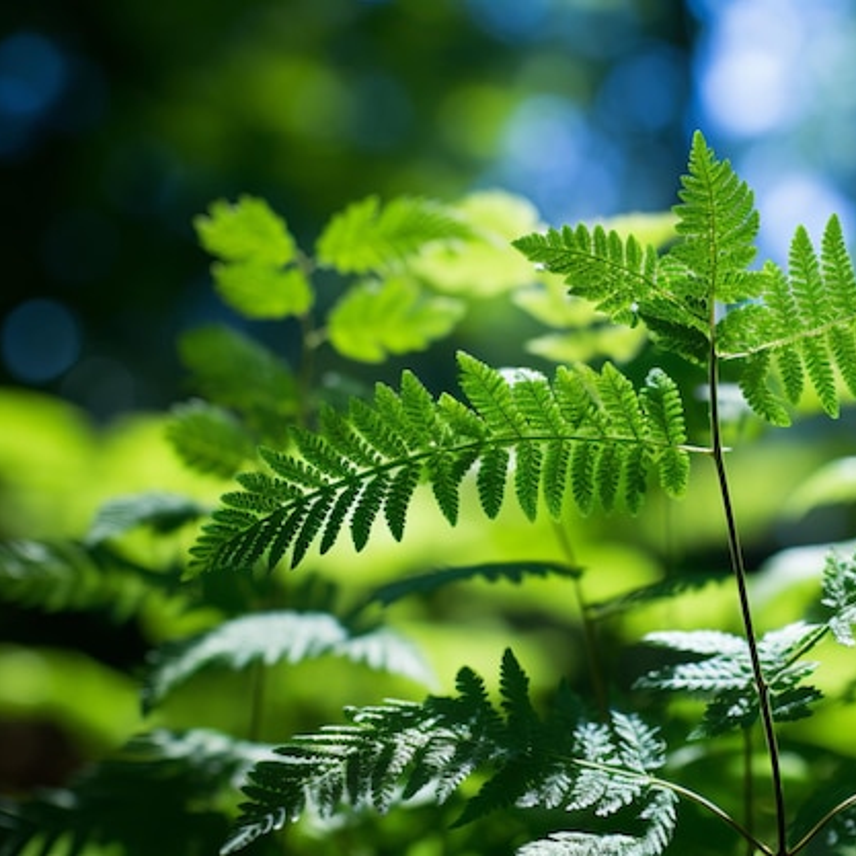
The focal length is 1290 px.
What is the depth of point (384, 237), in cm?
54.1
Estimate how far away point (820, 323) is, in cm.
38.1
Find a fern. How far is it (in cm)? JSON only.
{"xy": [818, 288], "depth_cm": 37.9}
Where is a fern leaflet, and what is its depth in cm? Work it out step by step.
Location: (446, 448)
Edges: (204, 530), (680, 411)
Apparent size = sqrt((680 - 204)^2 + (530 - 411)^2) = 491 px
True size ≈ 14.1 cm
Depth = focal length * true size / apparent size = 1290 * 14.1 / 491 = 37.0 cm
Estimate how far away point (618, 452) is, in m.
0.380
